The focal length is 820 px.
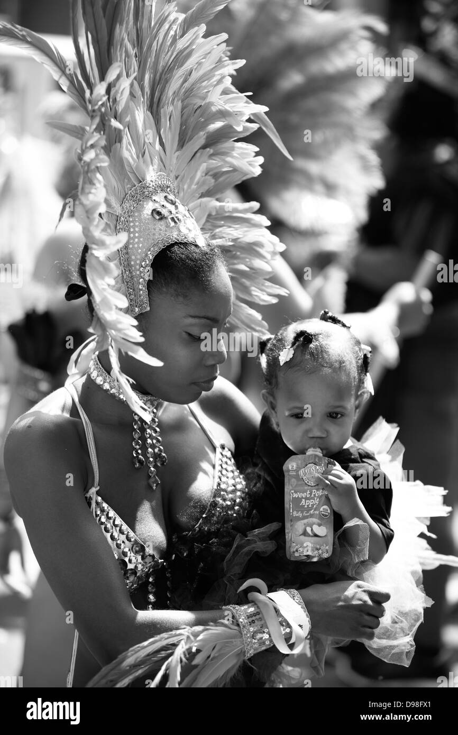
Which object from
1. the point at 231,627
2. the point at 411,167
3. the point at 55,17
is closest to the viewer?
the point at 231,627

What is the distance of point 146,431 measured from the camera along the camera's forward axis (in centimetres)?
203

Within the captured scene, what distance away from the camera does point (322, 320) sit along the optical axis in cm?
213

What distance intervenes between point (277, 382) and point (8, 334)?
6.32 feet

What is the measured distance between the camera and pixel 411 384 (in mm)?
4570

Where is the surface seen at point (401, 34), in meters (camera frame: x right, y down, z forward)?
(1.25, -2.41, 5.96)

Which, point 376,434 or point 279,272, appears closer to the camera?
point 376,434

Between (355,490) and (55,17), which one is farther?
(55,17)

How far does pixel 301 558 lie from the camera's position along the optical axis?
1886 millimetres

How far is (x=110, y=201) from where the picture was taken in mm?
1928

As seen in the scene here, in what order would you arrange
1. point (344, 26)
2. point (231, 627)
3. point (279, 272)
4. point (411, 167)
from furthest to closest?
point (411, 167) → point (344, 26) → point (279, 272) → point (231, 627)

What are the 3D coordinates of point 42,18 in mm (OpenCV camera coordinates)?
(-1895, -3536, 8359)

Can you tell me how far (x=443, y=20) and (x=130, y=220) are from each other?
4.78m

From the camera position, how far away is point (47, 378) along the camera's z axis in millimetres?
3387

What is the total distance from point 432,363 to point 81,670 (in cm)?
304

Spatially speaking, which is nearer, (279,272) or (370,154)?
(279,272)

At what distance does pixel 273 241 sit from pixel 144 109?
0.55 metres

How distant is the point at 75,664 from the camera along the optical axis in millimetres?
2020

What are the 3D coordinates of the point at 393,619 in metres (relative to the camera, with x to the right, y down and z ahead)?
(0.40, 0.62, 2.01)

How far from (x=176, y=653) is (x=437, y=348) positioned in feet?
10.4

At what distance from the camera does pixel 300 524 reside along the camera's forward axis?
6.16 feet

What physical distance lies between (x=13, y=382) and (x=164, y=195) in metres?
1.83

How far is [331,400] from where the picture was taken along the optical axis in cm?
195
